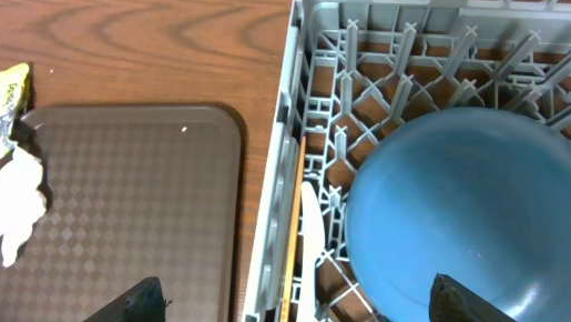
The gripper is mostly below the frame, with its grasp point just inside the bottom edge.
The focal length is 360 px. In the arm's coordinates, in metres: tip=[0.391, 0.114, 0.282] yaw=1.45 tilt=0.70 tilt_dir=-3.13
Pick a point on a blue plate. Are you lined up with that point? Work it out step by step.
Blue plate: at (481, 208)
Where the gripper would land if lowered straight down: (332, 282)
Gap right in the picture ~ 0.105 m
Gap up in the picture ~ 0.051 m
Picture right, in the arm's axes = (cos(yaw), sin(yaw)) = (cos(1.45), sin(1.45)) = (0.121, 0.993)
Picture up, in the arm's axes = (-sin(yaw), cos(yaw)) = (-0.993, 0.121)
Move = gap right * picture right + gap up * picture up = 0.105 * (0.121, 0.993) + 0.051 * (-0.993, 0.121) = (-0.038, 0.110) m
Target = tip + move = (0.391, 0.114) + (-0.038, 0.110) = (0.353, 0.224) m
Distance to move = sqrt((-0.038)**2 + 0.110**2) = 0.116 m
Lined up (within 0.02 m)? 0.116 >= 0.02, so no
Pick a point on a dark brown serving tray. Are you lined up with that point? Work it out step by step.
Dark brown serving tray: at (136, 224)
Where the gripper would land if lowered straight down: (332, 282)
Gap right in the picture ~ -0.218 m
Gap up in the picture ~ 0.061 m
Picture right, in the arm's axes = (cos(yaw), sin(yaw)) = (cos(1.45), sin(1.45)) = (0.121, 0.993)
Picture up, in the arm's axes = (-sin(yaw), cos(yaw)) = (-0.993, 0.121)
Move = gap right * picture right + gap up * picture up = -0.218 * (0.121, 0.993) + 0.061 * (-0.993, 0.121) = (-0.087, -0.209) m
Target = tip + move = (0.391, 0.114) + (-0.087, -0.209) = (0.304, -0.095) m
Distance to move = sqrt((-0.087)**2 + (-0.209)**2) = 0.226 m
Lined up (within 0.02 m)? 0.226 >= 0.02, so no
